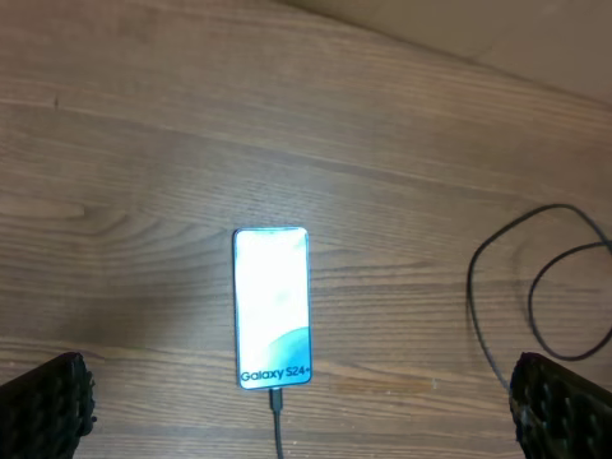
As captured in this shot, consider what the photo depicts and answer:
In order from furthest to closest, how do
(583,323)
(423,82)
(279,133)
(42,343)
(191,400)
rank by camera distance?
1. (583,323)
2. (423,82)
3. (279,133)
4. (191,400)
5. (42,343)

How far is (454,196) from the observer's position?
0.50 m

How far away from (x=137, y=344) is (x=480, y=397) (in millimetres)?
390

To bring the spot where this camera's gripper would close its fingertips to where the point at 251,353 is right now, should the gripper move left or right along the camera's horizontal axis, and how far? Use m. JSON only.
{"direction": "left", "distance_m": 0.049}

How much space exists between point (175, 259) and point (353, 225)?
0.19 meters

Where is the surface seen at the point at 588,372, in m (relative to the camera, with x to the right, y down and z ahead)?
(0.366, 0.186, 0.547)

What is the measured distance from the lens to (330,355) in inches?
17.24

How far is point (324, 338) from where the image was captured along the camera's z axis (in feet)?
1.43

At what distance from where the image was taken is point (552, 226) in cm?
54.5

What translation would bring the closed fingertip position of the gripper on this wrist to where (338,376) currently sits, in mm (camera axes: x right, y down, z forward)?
(39, 122, 344)

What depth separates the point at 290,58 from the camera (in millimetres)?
448

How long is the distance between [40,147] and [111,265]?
0.411 feet

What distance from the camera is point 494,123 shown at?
527 mm

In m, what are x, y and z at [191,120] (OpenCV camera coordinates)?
(-0.114, -0.109, 0.410)

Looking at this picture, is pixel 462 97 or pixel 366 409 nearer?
pixel 366 409

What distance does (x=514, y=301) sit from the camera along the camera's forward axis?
518 millimetres

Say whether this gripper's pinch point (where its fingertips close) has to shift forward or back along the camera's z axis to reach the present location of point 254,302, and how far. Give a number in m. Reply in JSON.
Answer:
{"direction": "forward", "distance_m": 0.314}

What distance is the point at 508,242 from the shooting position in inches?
20.50

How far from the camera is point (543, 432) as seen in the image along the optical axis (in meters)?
0.08

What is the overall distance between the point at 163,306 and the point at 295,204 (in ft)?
0.54

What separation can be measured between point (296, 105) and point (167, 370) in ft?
0.98

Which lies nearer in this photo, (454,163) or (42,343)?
(42,343)

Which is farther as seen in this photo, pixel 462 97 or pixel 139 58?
pixel 462 97

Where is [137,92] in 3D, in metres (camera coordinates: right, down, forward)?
(-0.164, -0.133, 0.395)

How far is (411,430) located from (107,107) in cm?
46.2

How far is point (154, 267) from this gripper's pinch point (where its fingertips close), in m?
0.33

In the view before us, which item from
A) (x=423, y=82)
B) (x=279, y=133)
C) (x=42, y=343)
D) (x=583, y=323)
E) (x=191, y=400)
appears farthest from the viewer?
(x=583, y=323)
